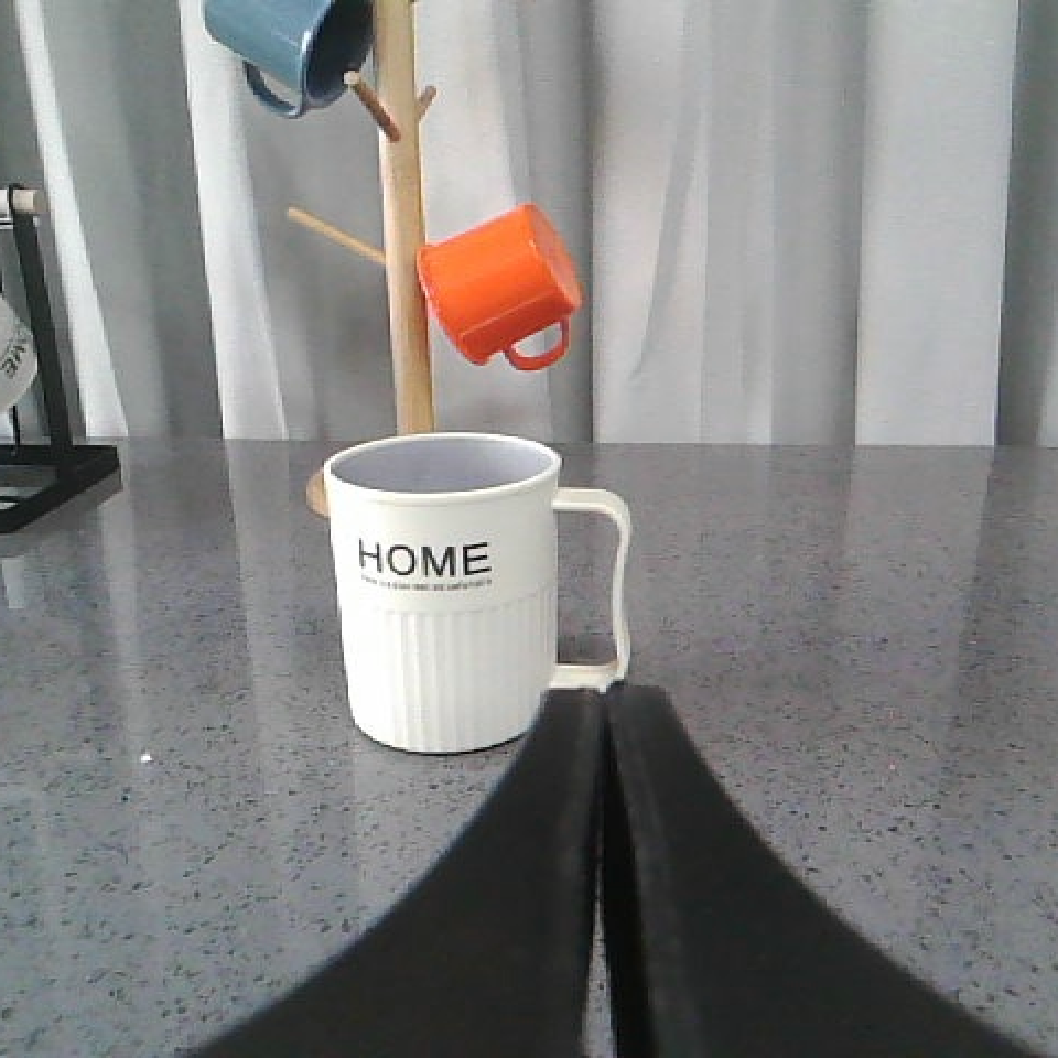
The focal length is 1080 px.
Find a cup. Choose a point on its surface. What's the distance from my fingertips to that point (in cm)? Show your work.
Where the fingertips would meet: at (626, 801), depth ≈ 11.7 cm
Cup: at (441, 516), depth ≈ 34.7 cm
Forward = object depth - fingertip depth = 34.7 - 11.7 = 23.0 cm
Right of the fingertips ≈ -5.3 cm
Down from the fingertips ≈ -2.8 cm
Distance = √(forward² + right² + down²) = √(23.0² + (-5.3)² + (-2.8)²) = 23.8 cm
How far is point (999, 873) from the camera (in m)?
0.319
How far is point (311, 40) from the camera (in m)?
0.564
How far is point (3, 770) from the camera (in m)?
0.375
